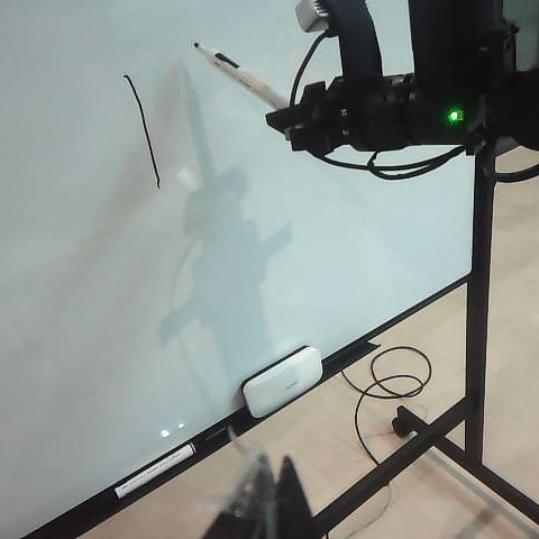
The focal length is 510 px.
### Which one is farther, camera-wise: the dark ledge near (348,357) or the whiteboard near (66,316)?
The dark ledge.

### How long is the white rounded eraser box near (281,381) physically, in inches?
5.3in.

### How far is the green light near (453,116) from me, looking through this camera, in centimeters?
37.6cm.

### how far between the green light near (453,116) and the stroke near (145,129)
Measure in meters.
0.327m.

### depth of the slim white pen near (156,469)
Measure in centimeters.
67.4cm.

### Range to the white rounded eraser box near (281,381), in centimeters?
74.5cm.

